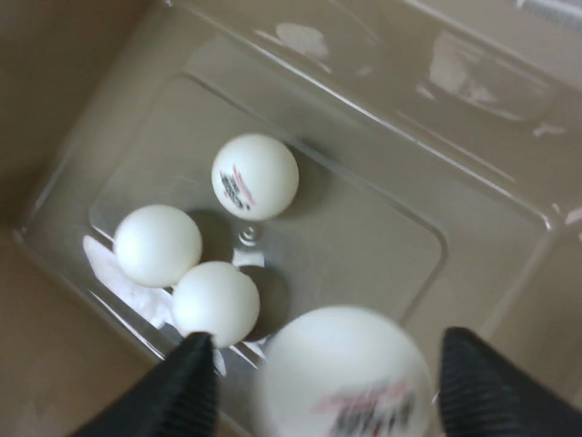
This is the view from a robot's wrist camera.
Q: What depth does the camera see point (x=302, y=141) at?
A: Around 28.5 centimetres.
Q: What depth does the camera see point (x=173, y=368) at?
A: Around 9.8 centimetres.
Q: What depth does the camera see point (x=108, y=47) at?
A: Around 30.0 centimetres.
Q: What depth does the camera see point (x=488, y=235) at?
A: Around 25.0 centimetres.
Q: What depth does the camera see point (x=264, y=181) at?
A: Around 24.6 centimetres.
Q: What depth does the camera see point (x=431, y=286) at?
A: Around 25.4 centimetres.
